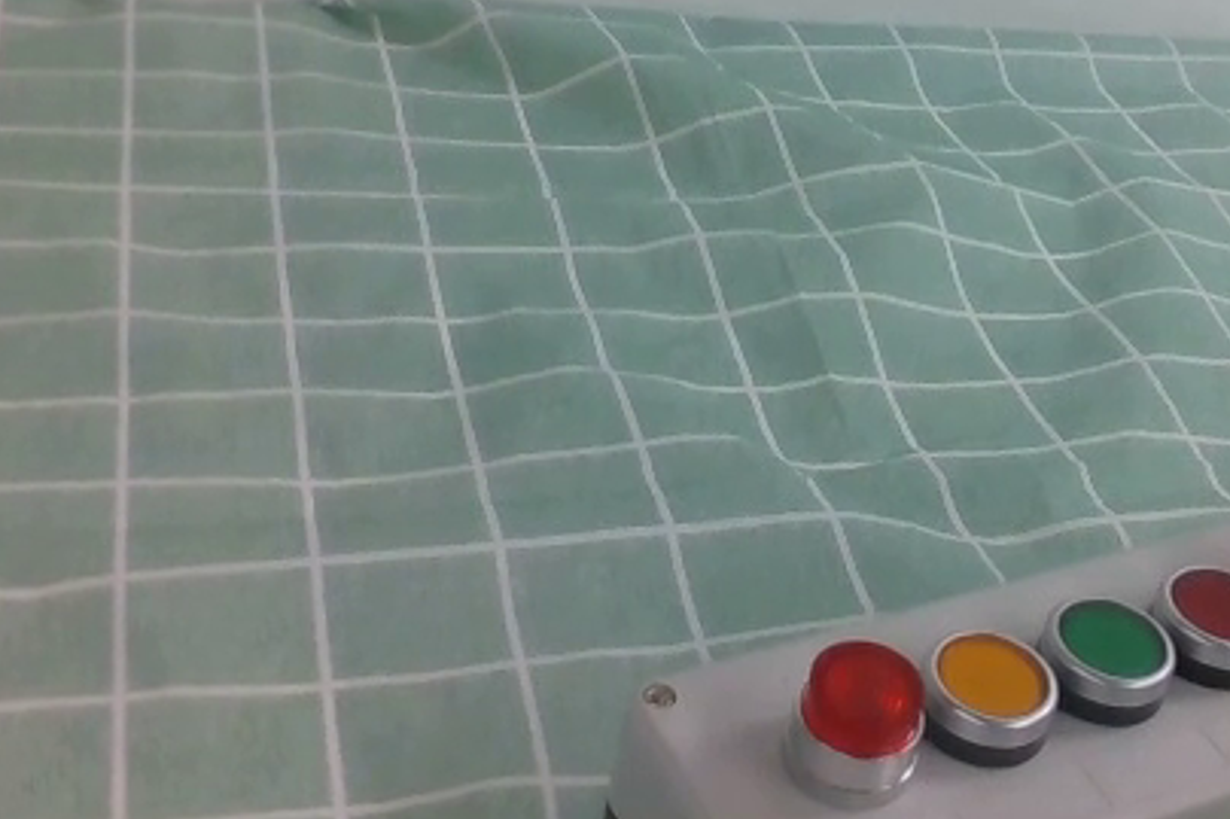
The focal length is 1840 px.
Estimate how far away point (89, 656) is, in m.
0.452
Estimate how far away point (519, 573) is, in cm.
49.8
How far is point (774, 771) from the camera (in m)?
0.371
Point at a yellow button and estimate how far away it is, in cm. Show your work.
Location: (987, 671)
Opposite edges: (939, 675), (1042, 675)
Size in the image = 1042 − 939 = 103 px
Actual size ≈ 2.3 cm
Distance from the camera = focal length × actual size ÷ size in the image = 1840 × 2.3 ÷ 103 = 41.1 cm
